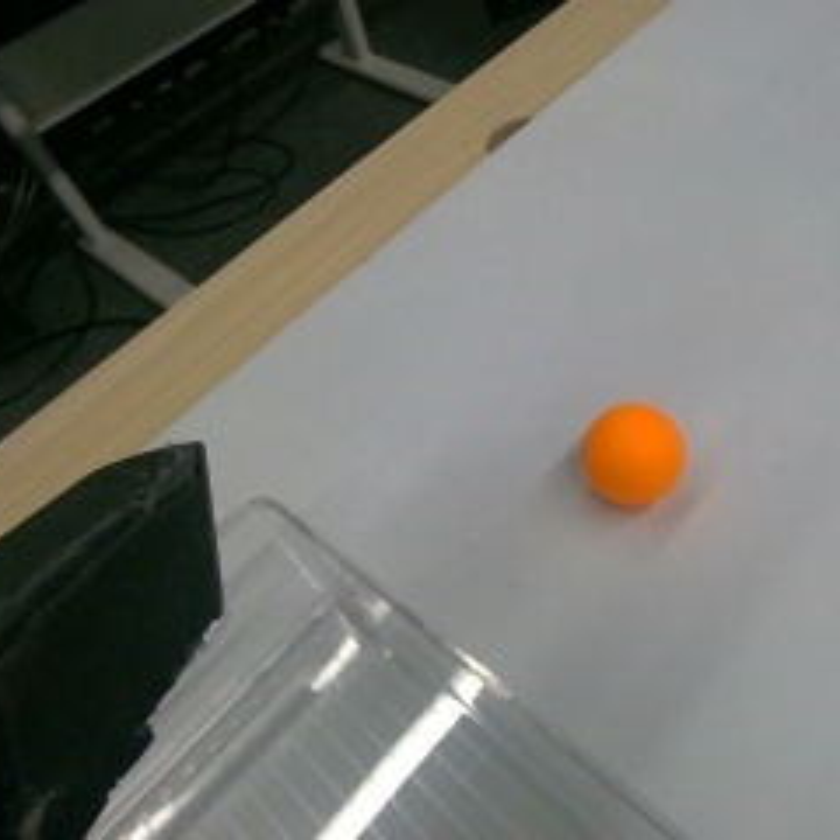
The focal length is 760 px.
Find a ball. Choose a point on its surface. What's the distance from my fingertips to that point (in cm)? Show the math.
Where the fingertips would meet: at (586, 470), depth ≈ 11.4 cm
Ball: at (635, 456), depth ≈ 28.8 cm
Forward = object depth - fingertip depth = 28.8 - 11.4 = 17.4 cm
Right of the fingertips ≈ 3.3 cm
Down from the fingertips ≈ 0.6 cm
Distance = √(forward² + right² + down²) = √(17.4² + 3.3² + 0.6²) = 17.7 cm
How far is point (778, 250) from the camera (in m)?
0.39
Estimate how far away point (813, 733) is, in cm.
25.6
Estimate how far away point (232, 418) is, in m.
0.37
